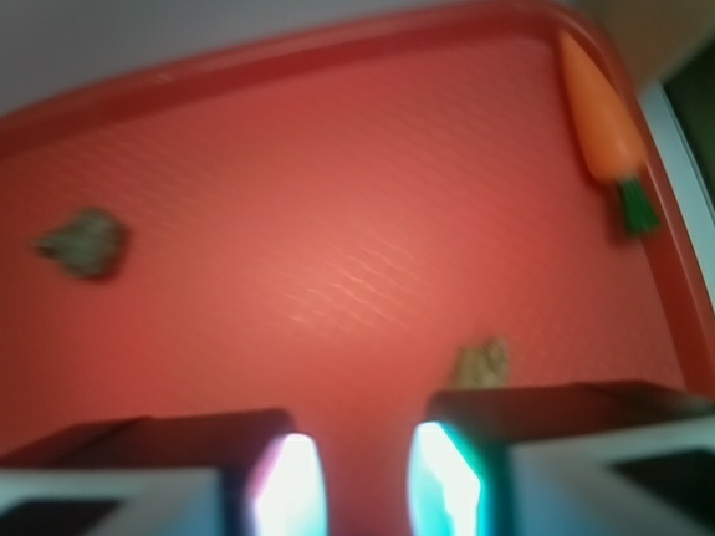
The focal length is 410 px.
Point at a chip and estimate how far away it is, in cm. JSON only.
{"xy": [484, 362], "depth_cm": 21.2}
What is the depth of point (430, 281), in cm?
21.7
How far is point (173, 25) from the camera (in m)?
0.221
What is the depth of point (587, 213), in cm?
22.5
